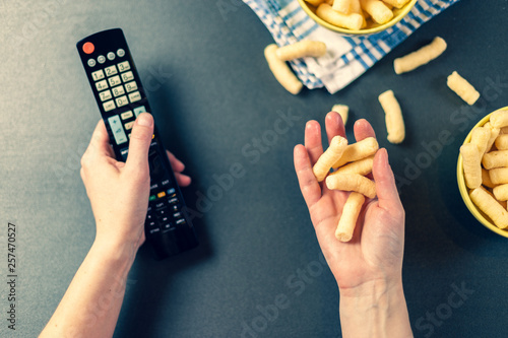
- depth of the spot at pixel (50, 2)
Report lengths in millimetres. Answer in a sentence.
- Its depth is about 654 mm.
- distance from the corn puff snack at (392, 117) to the black tv remote control at (119, 126), in millimetres? Tell me briefly.
- approx 263 mm
- At what distance from the camera does the scattered snack on table at (420, 56) appear, in millimetres? Tell me briefly.
- 624 mm or so.
- Looking at this photo, what's the depth of the black tv remote control, in millimetres? Tell me briefly.
- 614 mm.
- Estimate how far from the lens the corn puff snack at (392, 117) is. Report lengths in millimetres. Tell me briefly.
- 623 mm.
- Determine whether the spot at pixel (458, 13) is located at a distance greater than 2000 mm from the camera.
- no
